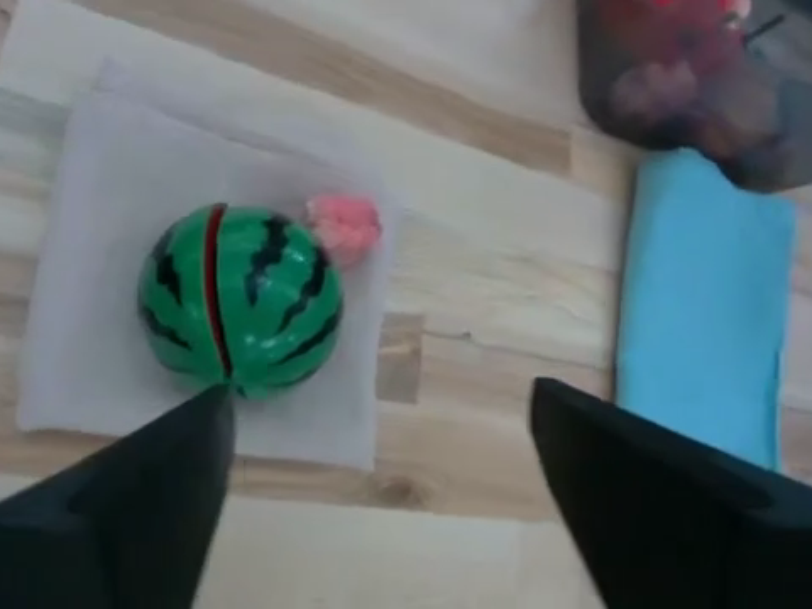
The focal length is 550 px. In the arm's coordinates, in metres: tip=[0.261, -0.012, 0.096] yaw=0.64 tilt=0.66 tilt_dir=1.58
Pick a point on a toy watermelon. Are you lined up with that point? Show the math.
Toy watermelon: at (241, 293)
Where the gripper would land if it went straight down: (278, 405)
Offset right in the image ≈ -0.017 m
Offset up in the image ≈ 0.030 m
Image right, in the arm's axes = (cos(yaw), sin(yaw)) = (cos(0.64), sin(0.64)) = (0.802, 0.597)
Image up, in the arm's axes = (-sin(yaw), cos(yaw)) = (-0.597, 0.802)
Move = offset right × image right + offset up × image up = -0.017 × (0.802, 0.597) + 0.030 × (-0.597, 0.802) = (-0.032, 0.014) m
Goal = tip + move = (0.261, -0.012) + (-0.032, 0.014) = (0.229, 0.002) m
Distance to move = √((-0.032)² + 0.014²) = 0.035 m
Lined up (within 0.02 m)? 0.035 ≥ 0.02, so no
